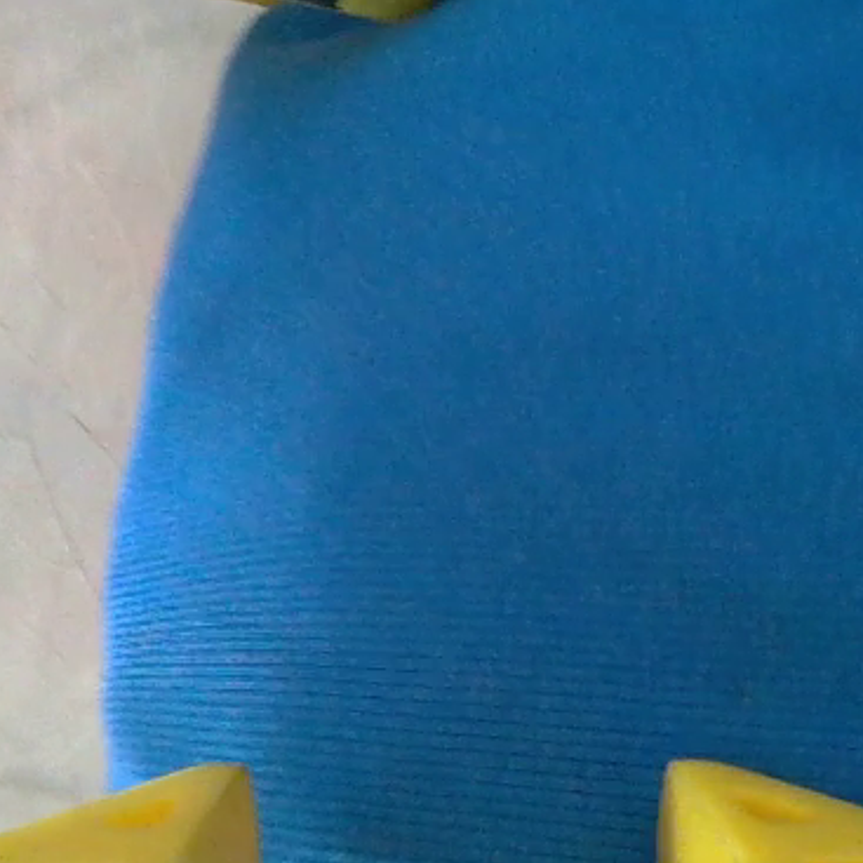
1. How far laterally do the gripper fingers have to travel to be aligned with the blue cloth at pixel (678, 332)?
3 cm to the right
2. How big a vertical shift, in the gripper frame, aims the gripper at the blue cloth?
4 cm up
